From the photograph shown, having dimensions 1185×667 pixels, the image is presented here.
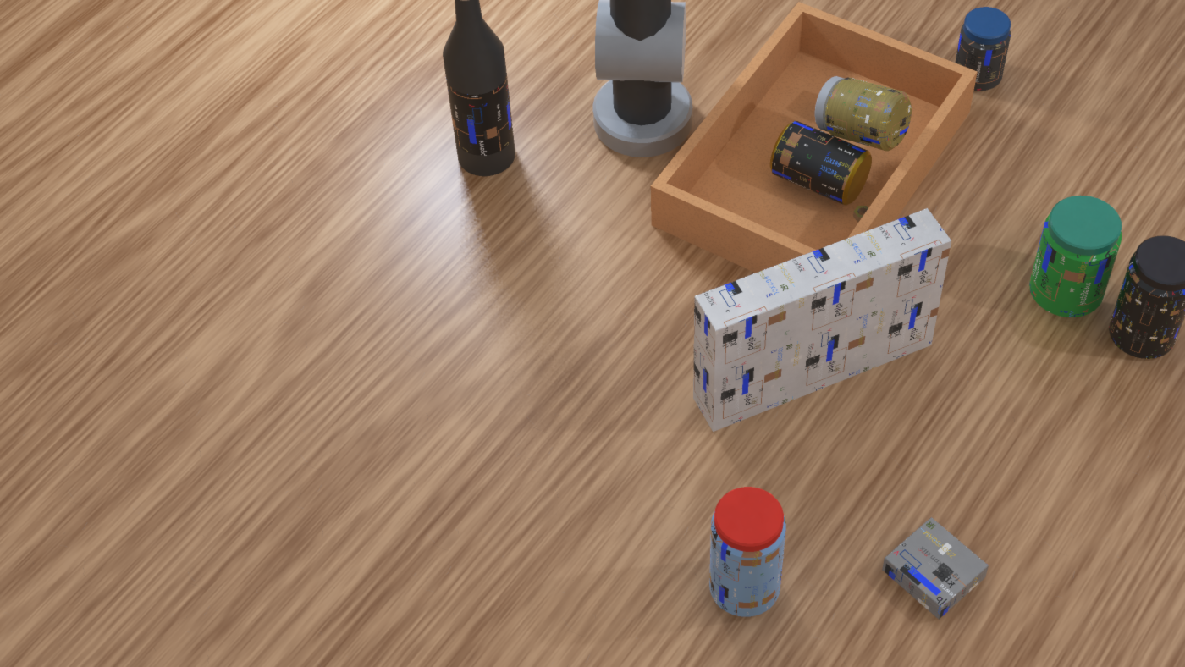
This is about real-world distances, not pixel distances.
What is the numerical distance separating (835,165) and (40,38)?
1.136 meters

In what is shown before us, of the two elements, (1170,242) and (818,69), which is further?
(818,69)

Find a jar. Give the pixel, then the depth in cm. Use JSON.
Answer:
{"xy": [1151, 299], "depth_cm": 199.7}

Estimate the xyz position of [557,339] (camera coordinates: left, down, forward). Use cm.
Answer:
(4.2, 0.8, 213.8)

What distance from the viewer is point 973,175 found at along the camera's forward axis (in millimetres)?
2269

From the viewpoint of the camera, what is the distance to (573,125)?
2.348 metres

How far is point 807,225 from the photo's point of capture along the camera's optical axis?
222.6 cm

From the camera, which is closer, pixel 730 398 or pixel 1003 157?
pixel 730 398

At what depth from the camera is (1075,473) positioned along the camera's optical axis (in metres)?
1.997

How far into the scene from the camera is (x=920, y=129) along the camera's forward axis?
2.316 m

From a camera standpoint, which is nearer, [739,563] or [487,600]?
[739,563]

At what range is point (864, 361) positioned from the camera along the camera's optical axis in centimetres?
207.3

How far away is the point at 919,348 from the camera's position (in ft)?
6.905

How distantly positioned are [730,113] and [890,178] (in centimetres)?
23.5

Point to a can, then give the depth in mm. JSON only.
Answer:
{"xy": [820, 162], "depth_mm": 2201}

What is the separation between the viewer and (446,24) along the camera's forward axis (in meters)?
2.474

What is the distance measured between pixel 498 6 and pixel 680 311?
597 millimetres

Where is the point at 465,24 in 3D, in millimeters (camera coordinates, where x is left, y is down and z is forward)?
(152, -370, 2116)

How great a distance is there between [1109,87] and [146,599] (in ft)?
4.562
